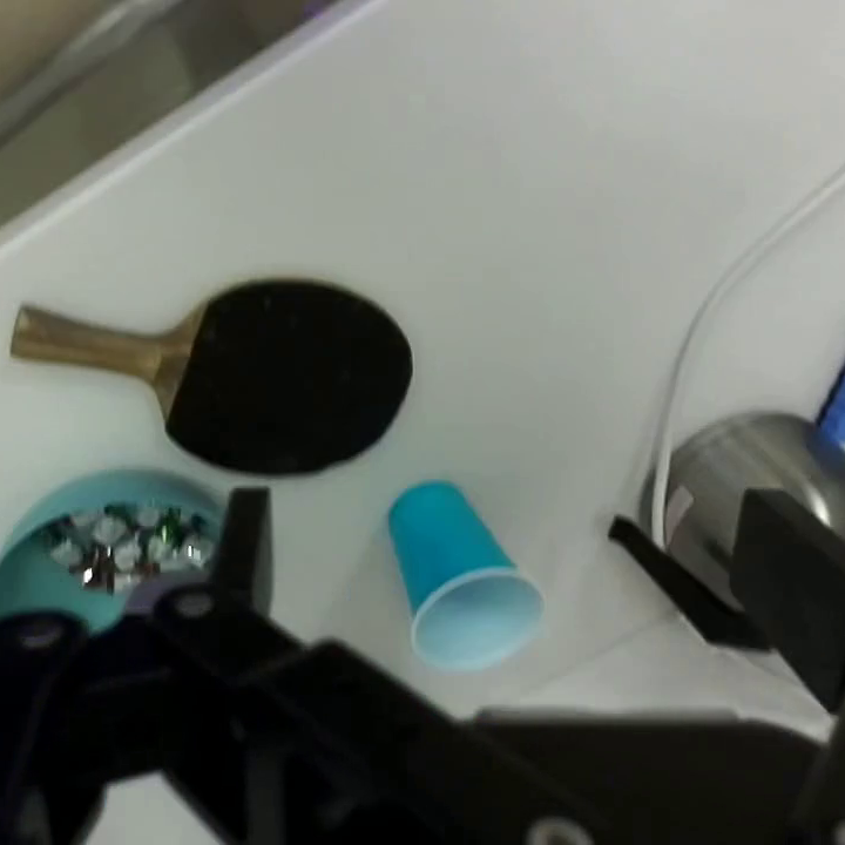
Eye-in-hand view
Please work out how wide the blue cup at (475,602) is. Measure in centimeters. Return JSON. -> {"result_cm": 6.9}
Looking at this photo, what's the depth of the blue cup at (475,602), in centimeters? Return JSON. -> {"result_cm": 55.5}
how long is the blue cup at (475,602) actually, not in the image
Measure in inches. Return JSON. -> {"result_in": 5.0}
